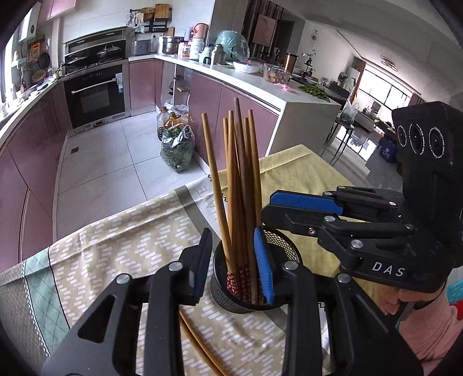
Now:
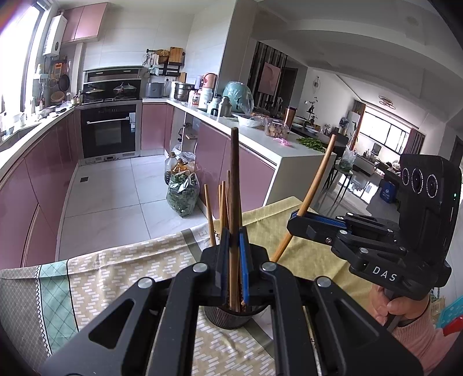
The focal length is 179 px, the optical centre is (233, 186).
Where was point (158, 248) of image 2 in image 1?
[148, 214]
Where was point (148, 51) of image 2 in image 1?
[131, 11]
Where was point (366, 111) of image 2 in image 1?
[366, 69]
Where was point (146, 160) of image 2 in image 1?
[137, 119]
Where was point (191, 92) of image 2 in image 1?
[180, 44]
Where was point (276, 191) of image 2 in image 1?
[280, 139]
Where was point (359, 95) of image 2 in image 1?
[359, 52]
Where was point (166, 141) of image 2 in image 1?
[156, 96]
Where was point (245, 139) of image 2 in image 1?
[243, 84]
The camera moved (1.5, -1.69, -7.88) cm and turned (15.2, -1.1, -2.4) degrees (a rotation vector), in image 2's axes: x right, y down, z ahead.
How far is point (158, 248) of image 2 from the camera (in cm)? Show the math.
In image 1: (148, 214)
Lens distortion: too large to triangulate
Depth by eye: about 32.6 cm
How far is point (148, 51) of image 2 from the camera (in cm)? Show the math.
In image 1: (131, 11)
Lens distortion: too large to triangulate
Depth by eye: about 180.6 cm
